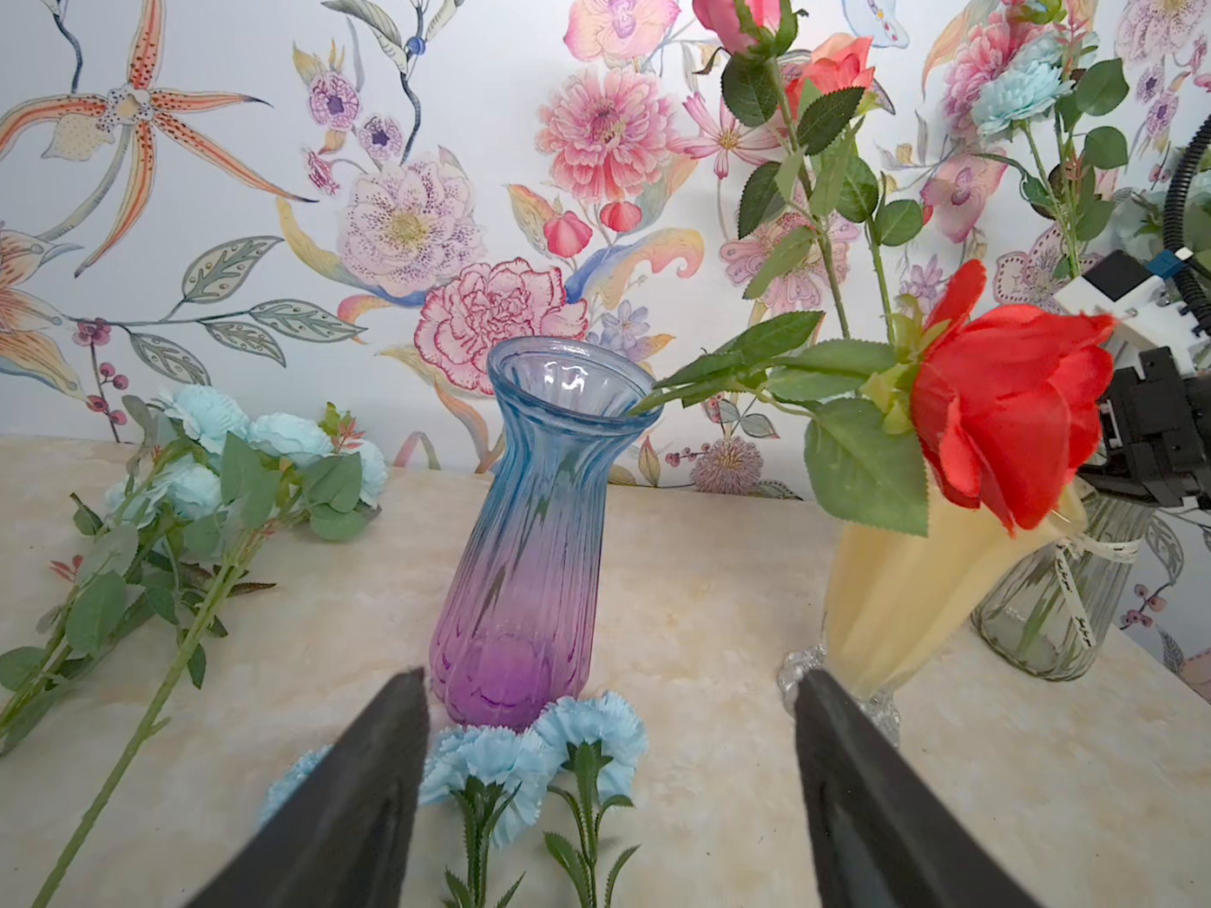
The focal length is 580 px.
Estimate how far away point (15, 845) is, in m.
0.264
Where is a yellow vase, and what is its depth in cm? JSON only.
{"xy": [896, 578], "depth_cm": 34.8}
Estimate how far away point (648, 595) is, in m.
0.508
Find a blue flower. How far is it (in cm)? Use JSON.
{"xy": [578, 723], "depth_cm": 32.7}
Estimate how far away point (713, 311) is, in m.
0.602
